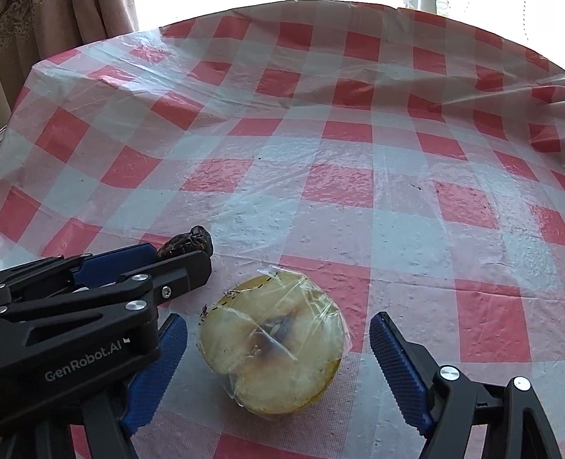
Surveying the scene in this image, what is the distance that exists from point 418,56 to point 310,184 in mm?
337

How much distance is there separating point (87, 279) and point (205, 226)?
0.316ft

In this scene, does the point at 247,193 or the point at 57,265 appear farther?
the point at 247,193

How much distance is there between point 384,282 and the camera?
5.99 inches

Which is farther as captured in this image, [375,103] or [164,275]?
[375,103]

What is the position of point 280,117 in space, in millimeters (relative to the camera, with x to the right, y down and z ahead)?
(-2, -147, 340)

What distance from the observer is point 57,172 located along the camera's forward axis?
0.770ft

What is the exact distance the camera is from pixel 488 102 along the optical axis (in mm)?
310

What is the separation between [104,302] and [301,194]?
0.166 m

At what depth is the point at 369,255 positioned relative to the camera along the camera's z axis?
168mm

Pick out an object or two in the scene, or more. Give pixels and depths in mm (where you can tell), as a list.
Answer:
- dark fruit (188, 238)
- tablecloth (367, 150): 262 mm

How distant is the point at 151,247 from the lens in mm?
164

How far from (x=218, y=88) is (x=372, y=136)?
235mm

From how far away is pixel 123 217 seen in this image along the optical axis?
0.722 ft

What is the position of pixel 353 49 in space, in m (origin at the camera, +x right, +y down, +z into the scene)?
(0.114, -0.292, 0.367)

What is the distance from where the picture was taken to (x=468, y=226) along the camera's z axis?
179mm

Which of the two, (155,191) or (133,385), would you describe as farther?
(155,191)

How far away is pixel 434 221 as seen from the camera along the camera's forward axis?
0.606 feet
